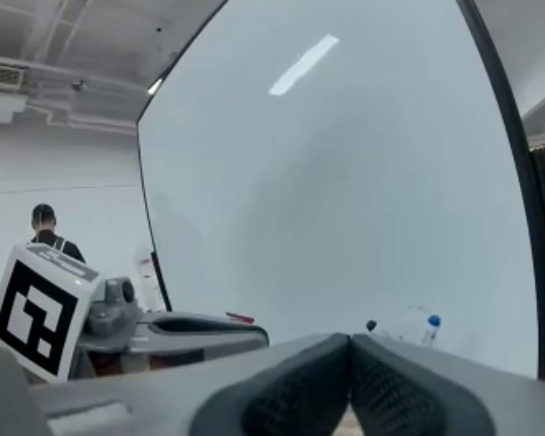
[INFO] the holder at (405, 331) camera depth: 0.32 meters
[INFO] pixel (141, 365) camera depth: 0.16 meters
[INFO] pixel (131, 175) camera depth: 3.66 meters
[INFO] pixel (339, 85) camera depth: 0.34 meters
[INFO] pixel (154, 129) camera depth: 0.91 meters
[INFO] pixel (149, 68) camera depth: 3.15 meters
